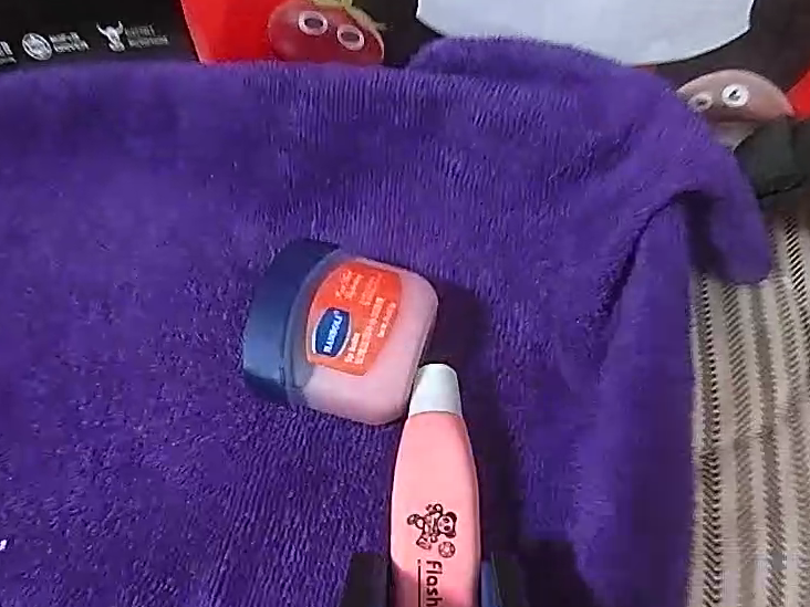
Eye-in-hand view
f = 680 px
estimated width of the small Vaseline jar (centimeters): 4
